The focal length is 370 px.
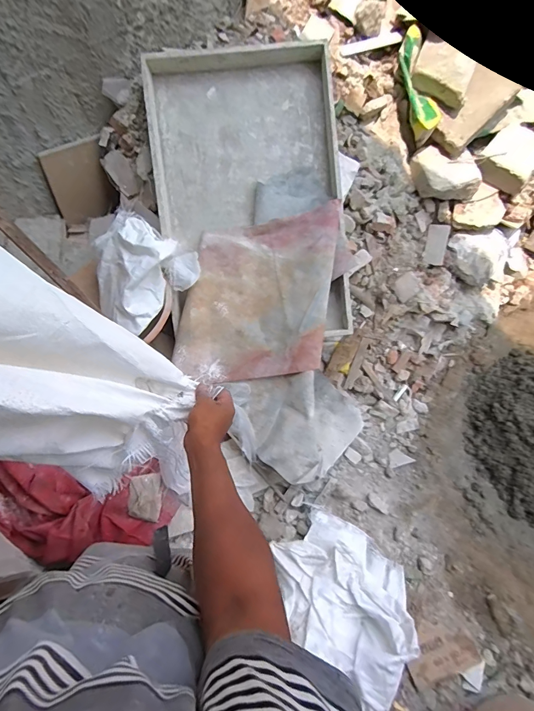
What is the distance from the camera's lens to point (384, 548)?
4.245 ft

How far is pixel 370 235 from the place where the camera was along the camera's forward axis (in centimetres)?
147.1

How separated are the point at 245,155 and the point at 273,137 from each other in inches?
4.61

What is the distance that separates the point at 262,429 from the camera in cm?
126.4

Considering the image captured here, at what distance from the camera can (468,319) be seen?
162.7cm

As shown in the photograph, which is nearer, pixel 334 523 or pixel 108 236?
pixel 108 236

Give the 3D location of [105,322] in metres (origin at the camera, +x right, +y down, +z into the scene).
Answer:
(-0.221, -0.045, 0.511)

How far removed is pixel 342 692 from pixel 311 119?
1496 mm

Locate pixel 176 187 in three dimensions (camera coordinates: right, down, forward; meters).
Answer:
(-0.319, -0.594, 1.320)

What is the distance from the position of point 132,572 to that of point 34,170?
1373 millimetres

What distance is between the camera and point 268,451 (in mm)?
1196

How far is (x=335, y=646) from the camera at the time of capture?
3.601ft

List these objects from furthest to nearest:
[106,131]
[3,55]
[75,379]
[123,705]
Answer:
[106,131]
[3,55]
[75,379]
[123,705]

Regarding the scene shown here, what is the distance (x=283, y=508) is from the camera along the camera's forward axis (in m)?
1.297

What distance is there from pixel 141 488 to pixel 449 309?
4.381 feet

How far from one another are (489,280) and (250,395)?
1174mm

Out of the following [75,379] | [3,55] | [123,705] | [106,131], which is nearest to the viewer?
[123,705]

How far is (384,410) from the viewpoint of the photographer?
1518 millimetres

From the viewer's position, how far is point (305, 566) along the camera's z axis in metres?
1.189

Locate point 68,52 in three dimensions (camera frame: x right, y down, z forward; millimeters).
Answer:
(-605, -923, 1137)

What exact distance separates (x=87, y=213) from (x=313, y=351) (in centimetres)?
102.8

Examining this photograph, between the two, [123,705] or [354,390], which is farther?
[354,390]

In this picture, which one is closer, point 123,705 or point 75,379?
point 123,705
